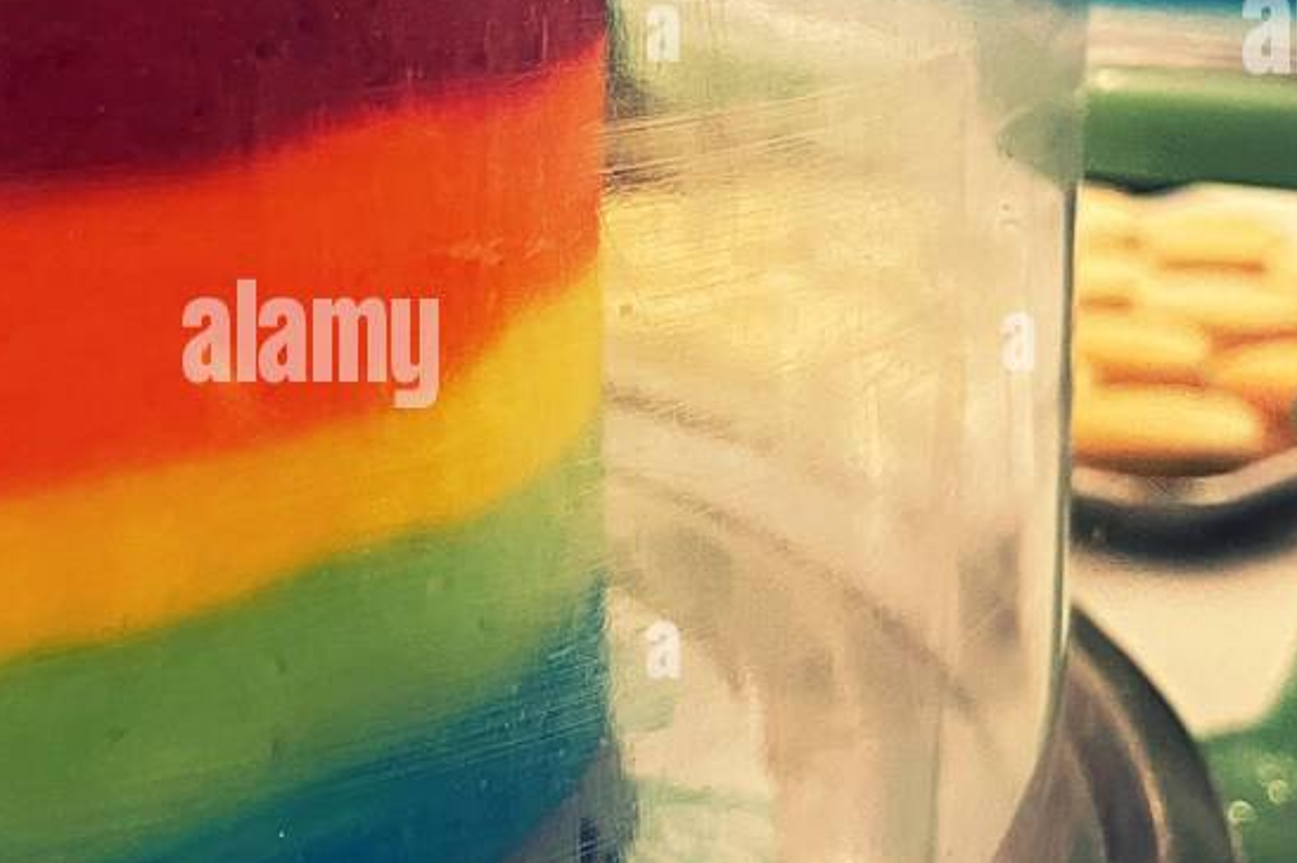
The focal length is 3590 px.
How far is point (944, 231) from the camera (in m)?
0.684
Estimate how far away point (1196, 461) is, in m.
0.980
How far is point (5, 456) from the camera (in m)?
0.570
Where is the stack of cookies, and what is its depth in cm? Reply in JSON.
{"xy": [1198, 325], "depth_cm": 101.9}
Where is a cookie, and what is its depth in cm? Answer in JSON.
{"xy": [1165, 430], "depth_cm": 98.8}
